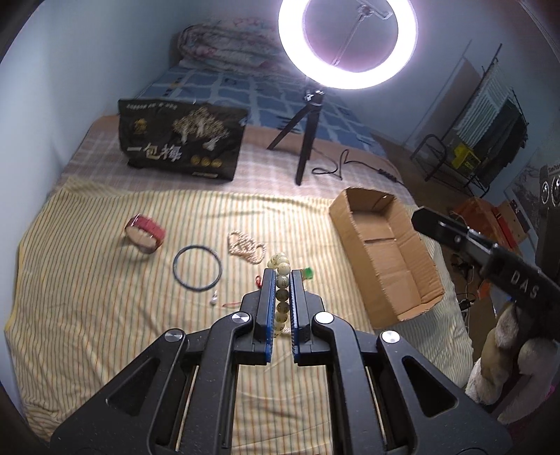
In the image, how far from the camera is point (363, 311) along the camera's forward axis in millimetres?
318

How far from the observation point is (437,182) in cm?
176.0

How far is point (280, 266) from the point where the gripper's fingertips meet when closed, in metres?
0.006

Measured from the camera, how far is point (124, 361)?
16.9 cm

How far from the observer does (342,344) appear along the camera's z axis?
6.3 cm

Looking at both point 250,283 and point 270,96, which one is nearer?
point 250,283

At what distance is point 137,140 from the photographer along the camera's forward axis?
307 millimetres

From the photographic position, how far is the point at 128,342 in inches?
7.33

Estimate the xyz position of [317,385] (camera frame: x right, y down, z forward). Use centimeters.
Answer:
(5.0, 22.4, 22.8)

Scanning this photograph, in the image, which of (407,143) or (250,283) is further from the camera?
(407,143)

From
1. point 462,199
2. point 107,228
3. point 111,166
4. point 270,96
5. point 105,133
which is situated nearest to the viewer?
point 107,228

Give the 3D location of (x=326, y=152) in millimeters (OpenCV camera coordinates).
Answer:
(133, -198, 594)

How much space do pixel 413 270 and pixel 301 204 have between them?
28.2 centimetres

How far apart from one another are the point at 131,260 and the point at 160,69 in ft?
3.094

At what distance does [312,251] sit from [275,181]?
16.9 centimetres

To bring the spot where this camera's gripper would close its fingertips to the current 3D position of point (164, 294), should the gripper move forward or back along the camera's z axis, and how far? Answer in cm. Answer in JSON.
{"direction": "forward", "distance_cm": 11.3}

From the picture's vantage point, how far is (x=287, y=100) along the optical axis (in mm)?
826

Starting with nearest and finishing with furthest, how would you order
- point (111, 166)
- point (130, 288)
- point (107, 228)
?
point (130, 288)
point (107, 228)
point (111, 166)

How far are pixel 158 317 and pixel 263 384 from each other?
0.157 m

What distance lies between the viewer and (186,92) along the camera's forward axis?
2.084 ft

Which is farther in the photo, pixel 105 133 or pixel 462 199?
pixel 462 199

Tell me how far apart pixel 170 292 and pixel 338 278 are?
26.0 centimetres

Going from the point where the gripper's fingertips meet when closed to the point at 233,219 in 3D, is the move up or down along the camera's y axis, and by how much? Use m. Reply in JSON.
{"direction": "up", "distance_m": 0.036}

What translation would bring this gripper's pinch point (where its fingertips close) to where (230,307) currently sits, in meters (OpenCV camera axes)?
(-0.067, 0.081, 0.135)

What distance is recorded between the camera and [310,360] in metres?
0.066

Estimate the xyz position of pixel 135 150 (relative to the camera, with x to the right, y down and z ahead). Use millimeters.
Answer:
(-267, -129, 319)

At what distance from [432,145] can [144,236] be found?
8.231ft
